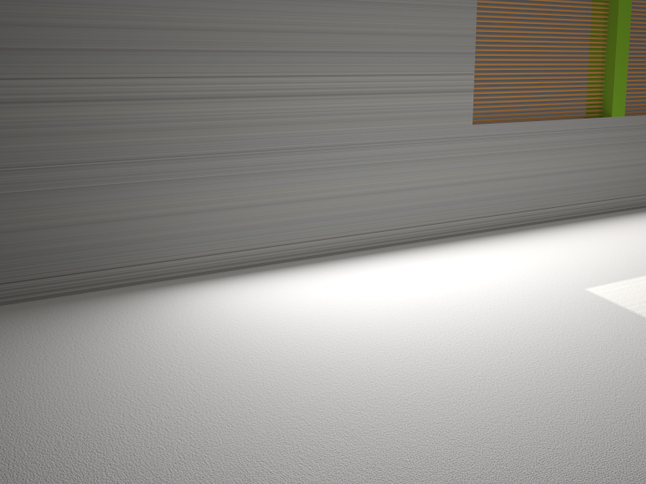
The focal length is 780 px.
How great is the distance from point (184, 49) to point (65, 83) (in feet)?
1.88

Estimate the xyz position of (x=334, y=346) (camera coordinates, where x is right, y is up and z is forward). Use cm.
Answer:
(4, -38, 297)

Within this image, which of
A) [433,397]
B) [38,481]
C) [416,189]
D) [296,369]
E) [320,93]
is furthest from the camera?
[416,189]

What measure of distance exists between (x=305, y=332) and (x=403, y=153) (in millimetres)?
1598

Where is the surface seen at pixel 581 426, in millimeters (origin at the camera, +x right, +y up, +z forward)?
(762, -537, 2406)

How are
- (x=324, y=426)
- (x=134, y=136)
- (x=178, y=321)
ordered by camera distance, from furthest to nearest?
(x=134, y=136)
(x=178, y=321)
(x=324, y=426)

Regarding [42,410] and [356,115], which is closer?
[42,410]

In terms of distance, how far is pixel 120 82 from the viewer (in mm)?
3411

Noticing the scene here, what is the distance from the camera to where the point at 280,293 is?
3.59m

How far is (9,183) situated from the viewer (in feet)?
10.7

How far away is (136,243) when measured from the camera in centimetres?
362

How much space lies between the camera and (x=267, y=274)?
3.87m

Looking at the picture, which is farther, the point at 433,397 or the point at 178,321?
the point at 178,321

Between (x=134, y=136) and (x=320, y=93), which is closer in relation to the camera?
(x=134, y=136)

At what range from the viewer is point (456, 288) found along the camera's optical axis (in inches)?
146

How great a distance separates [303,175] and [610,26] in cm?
257

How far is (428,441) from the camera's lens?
2291mm

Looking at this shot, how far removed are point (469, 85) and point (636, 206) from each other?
1860 millimetres

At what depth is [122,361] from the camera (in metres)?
2.80

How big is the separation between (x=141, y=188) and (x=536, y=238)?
2396 mm

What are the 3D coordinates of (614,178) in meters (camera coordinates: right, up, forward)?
(2.00, 0.44, 5.42)

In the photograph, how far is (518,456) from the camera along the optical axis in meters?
2.23

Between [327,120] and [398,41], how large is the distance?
62 centimetres
